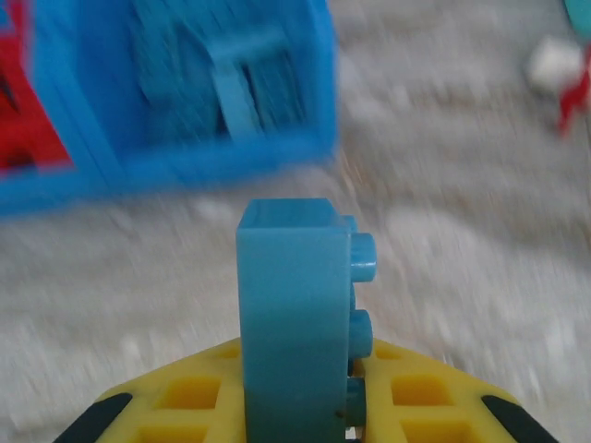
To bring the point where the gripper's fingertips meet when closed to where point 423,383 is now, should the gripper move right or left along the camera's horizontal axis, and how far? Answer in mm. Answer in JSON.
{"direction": "right", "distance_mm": 21}

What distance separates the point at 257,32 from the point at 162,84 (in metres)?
0.086

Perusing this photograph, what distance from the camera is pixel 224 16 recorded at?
0.308 m

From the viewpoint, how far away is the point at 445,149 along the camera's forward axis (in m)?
0.303

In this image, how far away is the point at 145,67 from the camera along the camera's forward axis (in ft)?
0.948

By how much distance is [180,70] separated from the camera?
294 mm

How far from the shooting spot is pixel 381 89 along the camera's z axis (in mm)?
319

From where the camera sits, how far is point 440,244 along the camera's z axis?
0.916ft

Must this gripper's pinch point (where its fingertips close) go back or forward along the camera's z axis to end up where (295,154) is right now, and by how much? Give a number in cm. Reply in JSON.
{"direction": "forward", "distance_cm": 15.0}

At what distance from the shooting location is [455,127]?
309mm

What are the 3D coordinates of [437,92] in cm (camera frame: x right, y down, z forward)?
(12.2, -11.5, 31.9)

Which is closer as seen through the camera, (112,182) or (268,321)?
(268,321)

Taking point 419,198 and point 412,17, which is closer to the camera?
point 419,198

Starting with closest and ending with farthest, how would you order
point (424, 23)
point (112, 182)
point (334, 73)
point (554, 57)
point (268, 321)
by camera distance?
point (268, 321) < point (334, 73) < point (112, 182) < point (554, 57) < point (424, 23)

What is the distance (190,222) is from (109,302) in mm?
81

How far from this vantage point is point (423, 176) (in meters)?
0.295

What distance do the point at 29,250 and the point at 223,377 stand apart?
27.9 centimetres

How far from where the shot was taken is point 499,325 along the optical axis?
26.2cm

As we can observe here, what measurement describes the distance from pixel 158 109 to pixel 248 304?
0.284m

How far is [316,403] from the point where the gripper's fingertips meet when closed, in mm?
30

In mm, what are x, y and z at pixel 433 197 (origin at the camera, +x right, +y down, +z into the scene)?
(107, -20, 291)

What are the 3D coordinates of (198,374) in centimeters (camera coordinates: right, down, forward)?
(-2.0, 2.9, 6.9)

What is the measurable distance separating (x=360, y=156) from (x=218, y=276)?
14.9cm

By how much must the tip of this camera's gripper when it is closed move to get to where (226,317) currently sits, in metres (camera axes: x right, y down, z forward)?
(-0.054, 0.034, 0.168)

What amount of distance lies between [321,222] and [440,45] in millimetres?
344

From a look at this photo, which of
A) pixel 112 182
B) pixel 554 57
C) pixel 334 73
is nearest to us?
pixel 334 73

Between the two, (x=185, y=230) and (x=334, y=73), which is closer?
(x=334, y=73)
